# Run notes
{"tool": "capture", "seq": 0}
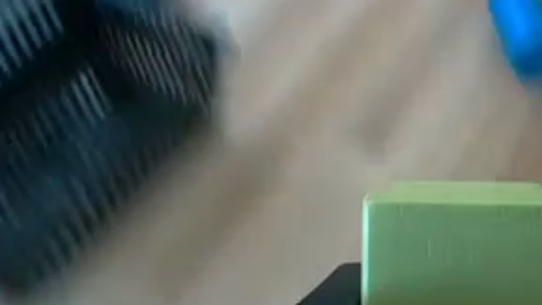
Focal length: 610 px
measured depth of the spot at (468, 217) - 8.0 cm.
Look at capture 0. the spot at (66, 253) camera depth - 30.2 cm.
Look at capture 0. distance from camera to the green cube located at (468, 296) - 7.9 cm.
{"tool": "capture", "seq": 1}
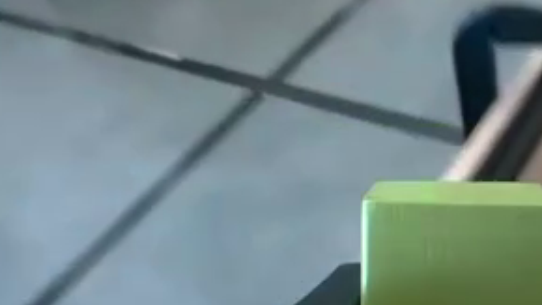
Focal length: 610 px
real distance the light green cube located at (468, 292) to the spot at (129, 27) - 302.0 cm.
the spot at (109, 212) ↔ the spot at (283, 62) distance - 82.0 cm.
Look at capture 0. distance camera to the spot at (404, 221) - 8.2 cm.
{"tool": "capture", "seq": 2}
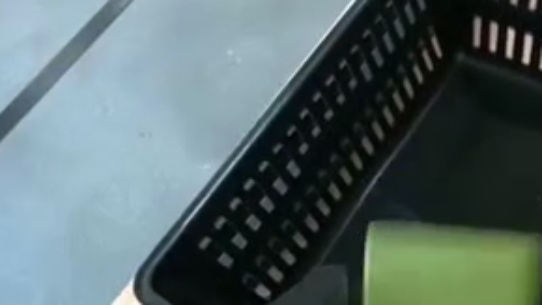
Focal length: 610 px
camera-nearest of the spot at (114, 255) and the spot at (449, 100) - The spot at (449, 100).
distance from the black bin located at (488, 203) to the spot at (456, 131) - 3.2 cm.
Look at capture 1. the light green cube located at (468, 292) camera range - 8.0 cm.
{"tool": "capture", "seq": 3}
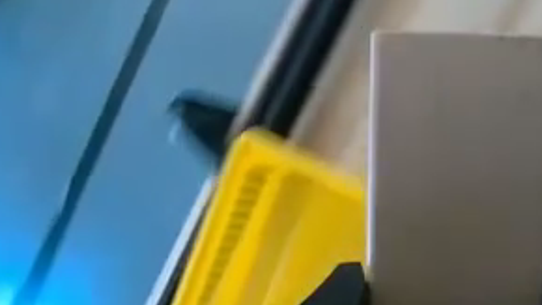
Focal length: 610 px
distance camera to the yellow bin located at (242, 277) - 35.7 cm.
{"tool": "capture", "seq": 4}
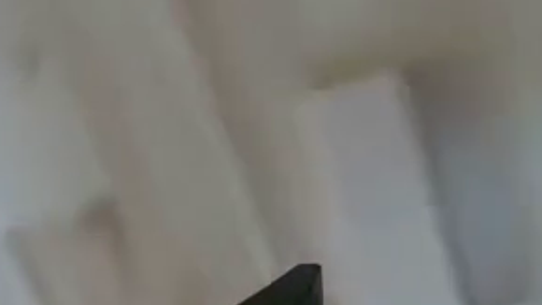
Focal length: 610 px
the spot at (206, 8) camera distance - 18.9 cm.
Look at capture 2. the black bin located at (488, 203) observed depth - 19.7 cm.
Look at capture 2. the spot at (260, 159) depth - 18.4 cm.
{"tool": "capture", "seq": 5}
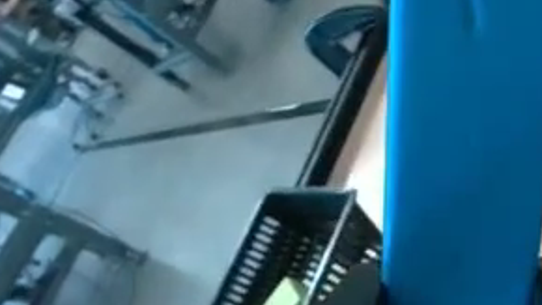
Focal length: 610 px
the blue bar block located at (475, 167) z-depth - 8.5 cm.
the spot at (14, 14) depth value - 443.2 cm.
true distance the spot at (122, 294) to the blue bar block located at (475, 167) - 335.2 cm.
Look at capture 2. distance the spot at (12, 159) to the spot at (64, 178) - 18.5 cm.
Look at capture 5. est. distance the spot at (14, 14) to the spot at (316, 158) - 435.6 cm.
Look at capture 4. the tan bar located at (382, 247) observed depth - 19.5 cm.
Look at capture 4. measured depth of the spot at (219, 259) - 21.0 cm.
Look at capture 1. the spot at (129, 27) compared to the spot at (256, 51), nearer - The spot at (256, 51).
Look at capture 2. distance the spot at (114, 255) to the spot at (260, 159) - 127.1 cm.
